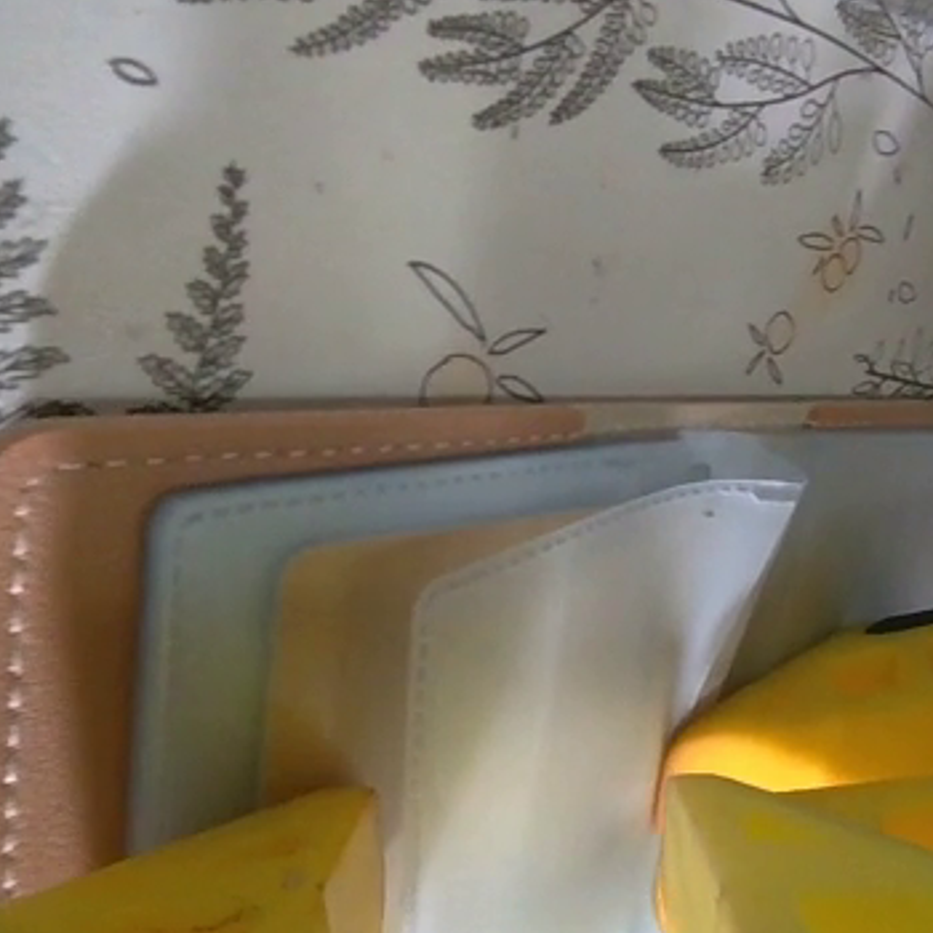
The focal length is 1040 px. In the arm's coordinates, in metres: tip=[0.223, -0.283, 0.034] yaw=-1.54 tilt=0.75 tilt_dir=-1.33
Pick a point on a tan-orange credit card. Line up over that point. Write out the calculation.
Tan-orange credit card: pixel (342, 659)
Going straight down, the gripper lands at: (441, 774)
Error right in the image ~ -0.010 m
Error up in the image ~ 0.016 m
Image right, in the arm's axes = (cos(yaw), sin(yaw)) = (cos(-1.54), sin(-1.54)) = (0.031, -1.000)
Image up, in the arm's axes = (-sin(yaw), cos(yaw)) = (1.000, 0.031)
Move = error right * image right + error up * image up = -0.010 * (0.031, -1.000) + 0.016 * (1.000, 0.031) = (0.016, 0.010) m
Target = tip + move = (0.223, -0.283) + (0.016, 0.010) = (0.239, -0.273) m
Length of the move = sqrt(0.016**2 + 0.010**2) = 0.019 m
Already lined up (within 0.02 m)? 0.019 < 0.02, so yes
